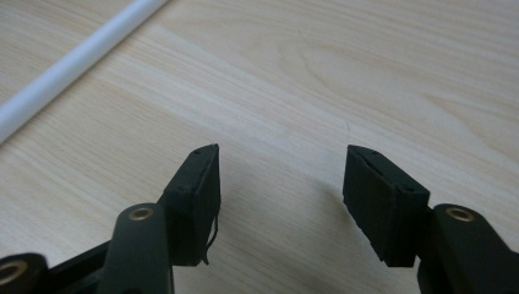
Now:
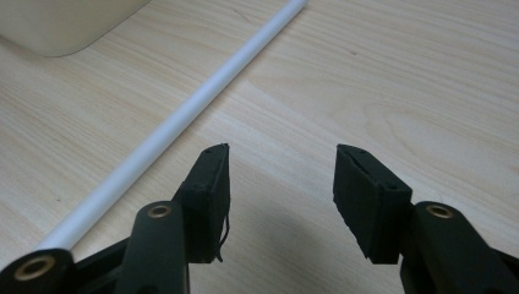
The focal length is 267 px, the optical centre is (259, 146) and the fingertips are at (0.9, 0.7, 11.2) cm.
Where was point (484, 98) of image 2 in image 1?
[404, 31]
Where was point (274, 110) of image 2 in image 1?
[184, 52]
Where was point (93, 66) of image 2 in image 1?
out of view
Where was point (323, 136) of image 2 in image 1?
[233, 73]
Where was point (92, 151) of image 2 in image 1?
out of view
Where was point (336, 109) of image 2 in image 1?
[249, 47]
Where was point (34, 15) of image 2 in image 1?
out of view
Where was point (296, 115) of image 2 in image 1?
[207, 55]
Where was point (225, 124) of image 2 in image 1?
[131, 67]
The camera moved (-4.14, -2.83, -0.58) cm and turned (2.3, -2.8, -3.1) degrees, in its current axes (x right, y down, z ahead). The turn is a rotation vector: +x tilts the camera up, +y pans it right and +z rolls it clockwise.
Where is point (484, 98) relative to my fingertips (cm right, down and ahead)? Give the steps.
In image 1: (404, 31)
Lens distortion: small
Corrected for the turn = (404, 31) rotated by (-2.3, 2.8, 3.1) degrees = (425, 49)
Parallax in x = 425 - 484 = -59 px
Pixels from centre = 425 - 259 = 166 px
Depth = (focal length * move right - pixels from centre * move ahead) / parallax = (267 * (-4.14) - 166 * (-0.58)) / (-59) = (-1105.38 - (-96.28)) / (-59) = -1009.1 / (-59) = 17.1 cm
Right of the camera: about 14.6 cm
Down from the camera: about -3.1 cm
Offset = (right, down, depth) - fingertips = (14.6, -3.1, 17.1) - (0.9, 0.7, 11.2) = (13.7, -3.8, 5.9) cm
If I closed now, would that point be between the fingertips? no
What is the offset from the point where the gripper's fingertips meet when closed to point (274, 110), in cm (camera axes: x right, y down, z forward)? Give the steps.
In image 1: (184, 52)
Lens distortion: small
Corrected for the turn = (184, 52) rotated by (-2.3, 2.8, 3.1) degrees = (204, 61)
Parallax in x = 204 - 274 = -70 px
Pixels from centre = 204 - 259 = -55 px
Depth = (focal length * move right - pixels from centre * move ahead) / parallax = (267 * (-4.14) - (-55) * (-0.58)) / (-70) = (-1105.38 - 31.9) / (-70) = -1137.28 / (-70) = 16.2 cm
Right of the camera = (x - centre x) * depth / focal length = (274 - 259) * 16.2 / 267 = 0.9 cm
Down from the camera = (y - centre y) * depth / focal length = (110 - 146) * 16.2 / 267 = -2.2 cm
Offset = (right, down, depth) - fingertips = (0.9, -2.2, 16.2) - (0.9, 0.7, 11.2) = (0.0, -2.9, 5.0) cm
If I closed now, would that point be between the fingertips? no
